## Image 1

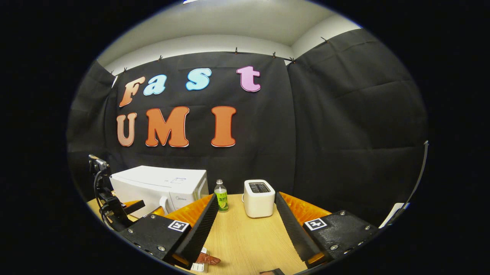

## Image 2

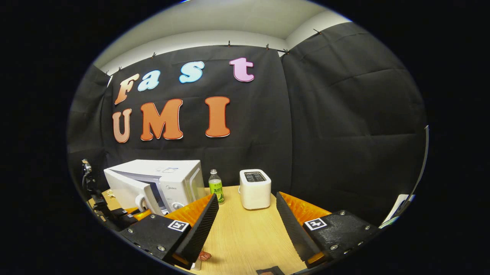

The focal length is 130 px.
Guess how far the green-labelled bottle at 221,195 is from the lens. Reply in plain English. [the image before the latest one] Close to 20.1 inches.
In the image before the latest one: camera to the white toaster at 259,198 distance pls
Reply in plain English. I'd estimate 17.6 inches.
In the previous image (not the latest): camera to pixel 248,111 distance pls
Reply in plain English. 32.9 inches from the camera.
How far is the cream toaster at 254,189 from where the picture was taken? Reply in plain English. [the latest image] The depth is 17.4 inches.
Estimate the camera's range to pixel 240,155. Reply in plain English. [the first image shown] It's roughly 32.0 inches from the lens.
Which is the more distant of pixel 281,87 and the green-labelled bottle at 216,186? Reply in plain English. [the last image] Pixel 281,87, it's more distant.
